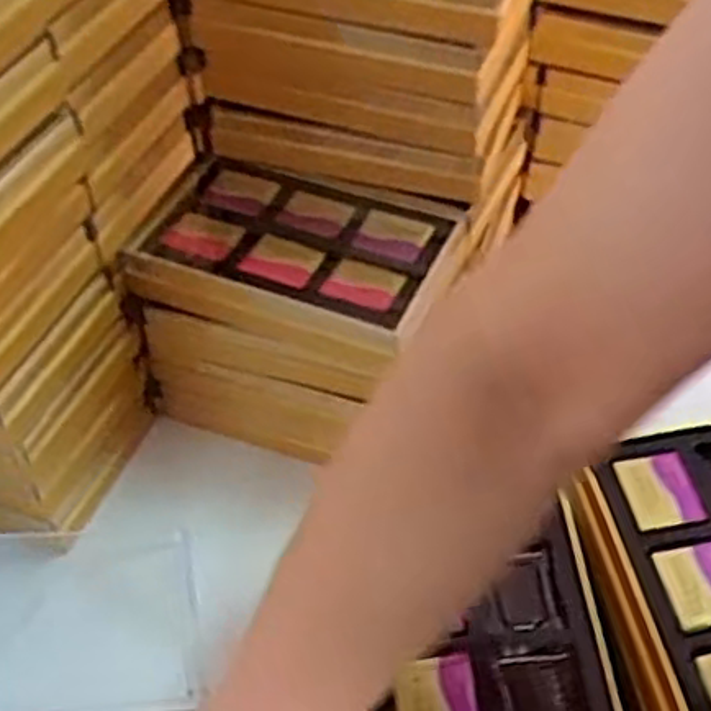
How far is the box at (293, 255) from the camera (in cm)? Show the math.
Edges: (147, 225), (437, 284)
Physical size ≈ 16.6 cm
Apparent size = sqrt((437 - 147)^2 + (284 - 225)^2) = 296 px
Focal length ≈ 980 px
Depth = focal length * physical size / apparent size = 980 * 16.6 / 296 = 55.0 cm
